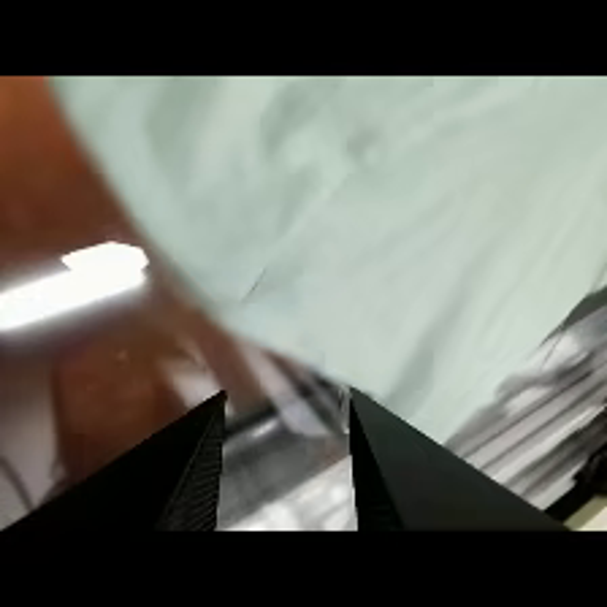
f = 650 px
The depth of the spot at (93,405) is 17.2 cm.
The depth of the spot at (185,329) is 17.4 cm.
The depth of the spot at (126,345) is 16.4 cm.
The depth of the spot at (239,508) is 26.1 cm.
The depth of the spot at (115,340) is 16.1 cm.
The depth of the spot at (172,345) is 17.5 cm.
